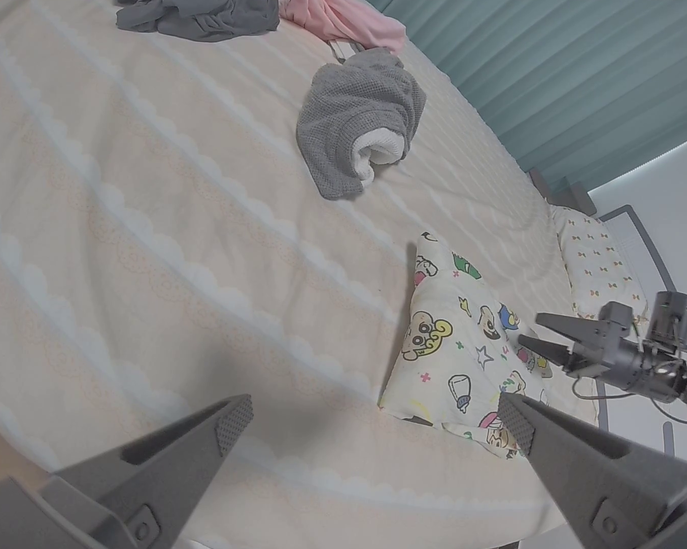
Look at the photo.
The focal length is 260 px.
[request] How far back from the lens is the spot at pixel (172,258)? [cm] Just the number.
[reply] 16.0
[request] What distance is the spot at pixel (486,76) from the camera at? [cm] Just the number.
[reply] 104.9
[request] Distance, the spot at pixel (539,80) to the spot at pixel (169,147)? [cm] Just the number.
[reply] 166.2
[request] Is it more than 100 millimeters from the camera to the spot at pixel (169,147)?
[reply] yep
